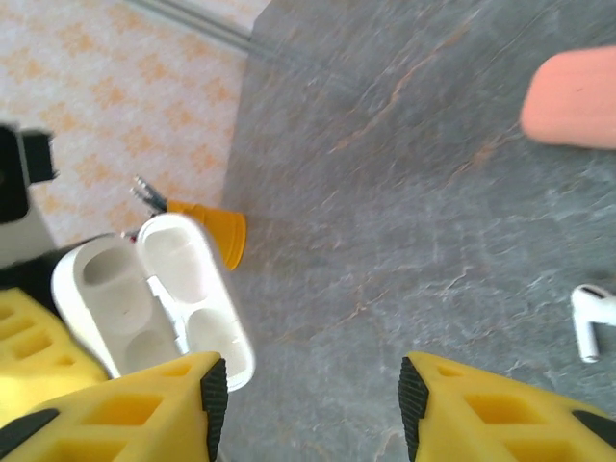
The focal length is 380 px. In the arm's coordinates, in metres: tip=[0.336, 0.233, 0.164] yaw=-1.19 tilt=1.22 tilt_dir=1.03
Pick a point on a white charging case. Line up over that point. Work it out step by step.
White charging case: at (148, 302)
Where the gripper would land: (600, 373)
Gap right in the image ≈ -0.043 m
Gap up in the image ≈ 0.020 m
Image right, in the arm's axes = (cos(yaw), sin(yaw)) = (cos(-1.19), sin(-1.19)) = (0.372, -0.928)
Image up, in the arm's axes = (-sin(yaw), cos(yaw)) = (0.928, 0.372)
Move = gap right · image right + gap up · image up = -0.043 · (0.372, -0.928) + 0.020 · (0.928, 0.372) = (0.003, 0.047) m
Target = tip + move = (0.336, 0.233) + (0.003, 0.047) = (0.339, 0.280) m
Length of the move = √(0.003² + 0.047²) = 0.047 m
Already lined up (within 0.02 m)? 0.047 ≥ 0.02, so no
